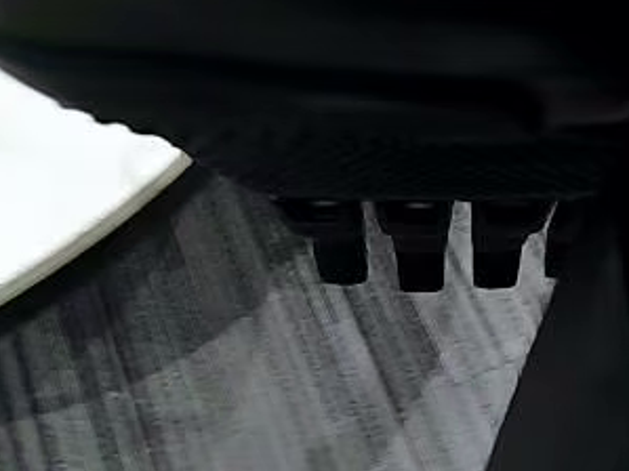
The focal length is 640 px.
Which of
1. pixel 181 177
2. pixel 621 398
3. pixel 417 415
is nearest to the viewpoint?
pixel 621 398

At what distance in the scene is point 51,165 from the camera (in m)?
0.362

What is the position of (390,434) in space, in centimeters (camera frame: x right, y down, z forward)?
(7.3, 19.9, 62.5)

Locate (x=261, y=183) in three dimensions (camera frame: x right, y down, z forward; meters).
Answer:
(-0.006, -0.006, 0.080)

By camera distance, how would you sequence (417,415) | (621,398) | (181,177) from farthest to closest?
(417,415), (181,177), (621,398)

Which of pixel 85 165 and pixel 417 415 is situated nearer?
pixel 85 165

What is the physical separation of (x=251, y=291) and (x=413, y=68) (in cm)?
68.5

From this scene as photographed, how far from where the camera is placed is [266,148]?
7.1 cm

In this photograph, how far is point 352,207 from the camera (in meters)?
0.122

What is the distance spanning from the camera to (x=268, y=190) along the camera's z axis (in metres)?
0.082

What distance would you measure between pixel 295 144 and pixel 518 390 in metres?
0.034

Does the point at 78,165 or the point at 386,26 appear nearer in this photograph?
the point at 386,26

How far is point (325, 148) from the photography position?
0.068 m

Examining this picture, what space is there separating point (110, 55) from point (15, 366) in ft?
2.404

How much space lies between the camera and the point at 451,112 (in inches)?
2.30

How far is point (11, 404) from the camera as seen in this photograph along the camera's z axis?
69.8cm

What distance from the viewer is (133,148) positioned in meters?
0.360

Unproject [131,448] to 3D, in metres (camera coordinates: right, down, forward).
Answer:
(-0.179, 0.212, 0.656)

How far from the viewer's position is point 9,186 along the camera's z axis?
358 mm

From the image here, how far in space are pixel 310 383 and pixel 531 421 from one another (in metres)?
0.621

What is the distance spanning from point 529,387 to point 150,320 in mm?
697

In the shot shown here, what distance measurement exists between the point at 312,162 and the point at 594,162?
2.9cm
